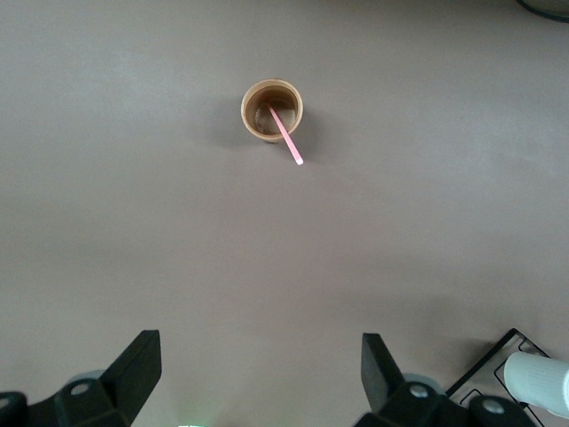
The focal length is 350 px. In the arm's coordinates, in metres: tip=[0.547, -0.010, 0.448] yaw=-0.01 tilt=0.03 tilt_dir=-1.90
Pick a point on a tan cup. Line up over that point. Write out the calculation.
Tan cup: pixel (277, 92)
Spot straight below the gripper: (280, 212)
Gap right in the image ≈ 0.001 m
Gap up in the image ≈ 0.189 m
Image right, in the arm's axes = (cos(yaw), sin(yaw)) = (cos(-0.01), sin(-0.01)) = (1.000, -0.010)
Image up, in the arm's axes = (-sin(yaw), cos(yaw)) = (0.010, 1.000)
Move = gap right * image right + gap up * image up = 0.001 * (1.000, -0.010) + 0.189 * (0.010, 1.000) = (0.003, 0.189) m
Target = tip + move = (0.547, -0.010) + (0.003, 0.189) = (0.550, 0.179) m
Length of the move = sqrt(0.003^2 + 0.189^2) = 0.189 m
Lined up before the move (within 0.02 m)? 0.189 >= 0.02, so no
